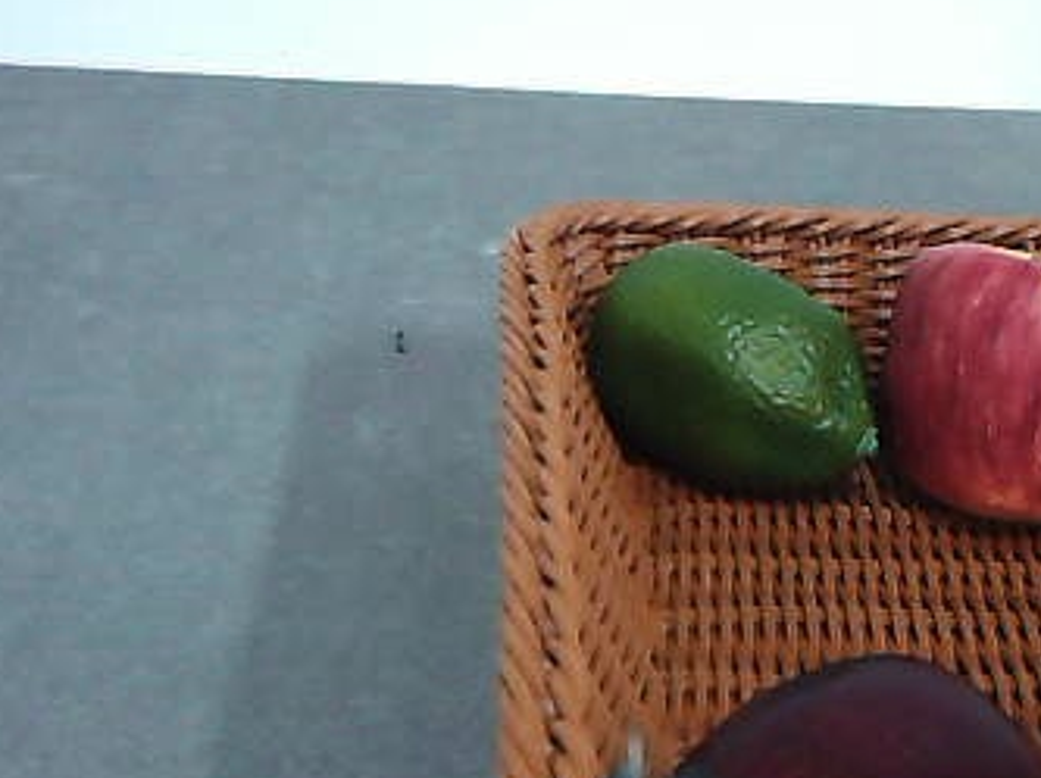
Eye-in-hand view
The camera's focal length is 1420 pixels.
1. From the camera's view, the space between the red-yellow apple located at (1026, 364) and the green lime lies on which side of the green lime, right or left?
right
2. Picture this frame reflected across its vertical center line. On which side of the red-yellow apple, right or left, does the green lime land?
right
